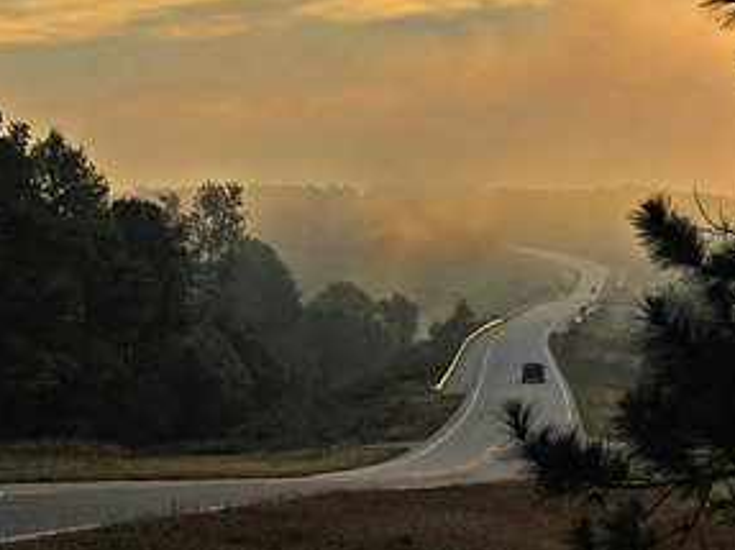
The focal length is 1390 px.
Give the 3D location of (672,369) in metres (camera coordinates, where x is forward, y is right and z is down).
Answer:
(5.91, 1.27, 0.39)

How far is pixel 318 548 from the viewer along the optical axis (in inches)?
492

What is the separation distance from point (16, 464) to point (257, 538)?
19.1 m

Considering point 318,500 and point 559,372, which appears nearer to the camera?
point 318,500

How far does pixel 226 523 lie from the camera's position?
1404cm

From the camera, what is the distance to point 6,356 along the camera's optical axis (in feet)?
169

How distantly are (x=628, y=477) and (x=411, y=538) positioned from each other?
25.5 feet

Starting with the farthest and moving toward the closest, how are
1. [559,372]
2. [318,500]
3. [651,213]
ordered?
[559,372]
[318,500]
[651,213]

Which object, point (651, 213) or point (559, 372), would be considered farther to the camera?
point (559, 372)

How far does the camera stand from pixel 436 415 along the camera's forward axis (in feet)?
185

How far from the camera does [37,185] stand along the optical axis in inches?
2300

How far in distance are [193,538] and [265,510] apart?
352 centimetres

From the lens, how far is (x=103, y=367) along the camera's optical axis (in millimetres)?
55973

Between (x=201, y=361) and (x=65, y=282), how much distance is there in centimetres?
1209

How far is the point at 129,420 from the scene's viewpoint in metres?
59.7

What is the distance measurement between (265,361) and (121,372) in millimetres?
22496

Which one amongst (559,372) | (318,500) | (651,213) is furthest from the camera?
(559,372)

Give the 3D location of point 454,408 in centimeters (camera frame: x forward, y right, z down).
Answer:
(5915, 363, 555)

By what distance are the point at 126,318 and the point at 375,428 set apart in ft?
38.8

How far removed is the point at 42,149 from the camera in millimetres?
59544

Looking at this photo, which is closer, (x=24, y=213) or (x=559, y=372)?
(x=24, y=213)

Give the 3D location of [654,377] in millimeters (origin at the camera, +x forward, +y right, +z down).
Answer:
(6024, 1220, 431)

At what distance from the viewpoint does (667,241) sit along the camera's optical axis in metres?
6.22
